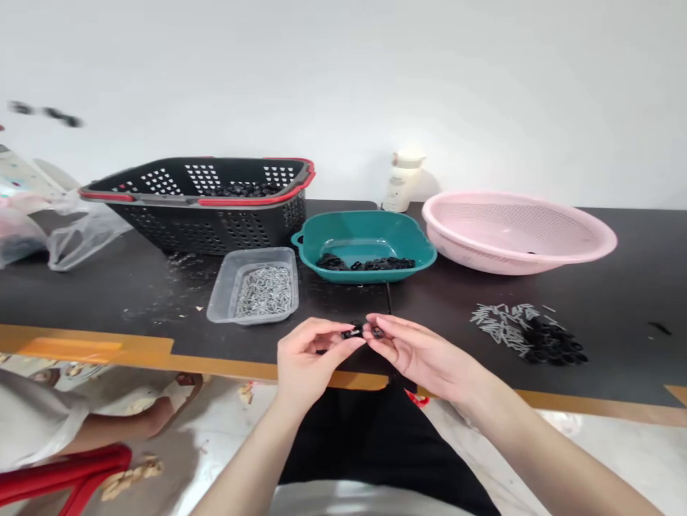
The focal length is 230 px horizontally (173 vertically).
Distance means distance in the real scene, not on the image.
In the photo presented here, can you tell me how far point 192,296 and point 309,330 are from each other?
26.1cm

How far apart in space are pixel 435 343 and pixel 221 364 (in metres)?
0.259

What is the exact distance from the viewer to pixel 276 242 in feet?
1.332

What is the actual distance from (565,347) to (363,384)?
27.2 centimetres

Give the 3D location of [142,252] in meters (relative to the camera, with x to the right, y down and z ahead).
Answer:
(-0.426, -0.016, 0.456)

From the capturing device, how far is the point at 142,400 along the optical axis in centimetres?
81.2

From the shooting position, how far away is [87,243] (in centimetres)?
42.6

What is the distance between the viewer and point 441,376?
0.231m

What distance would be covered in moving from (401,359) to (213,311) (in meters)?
0.242

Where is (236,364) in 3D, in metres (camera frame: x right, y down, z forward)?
(-0.137, 0.180, 0.282)

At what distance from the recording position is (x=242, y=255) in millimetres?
390

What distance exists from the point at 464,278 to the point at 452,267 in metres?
0.040

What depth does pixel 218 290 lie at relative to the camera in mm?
317

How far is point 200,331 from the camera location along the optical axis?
1.058 ft

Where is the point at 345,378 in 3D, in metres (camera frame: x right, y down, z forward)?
(0.002, 0.191, 0.276)

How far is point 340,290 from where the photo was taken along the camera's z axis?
39.2 centimetres

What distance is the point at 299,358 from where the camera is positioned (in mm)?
223

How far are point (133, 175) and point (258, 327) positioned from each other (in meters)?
0.450
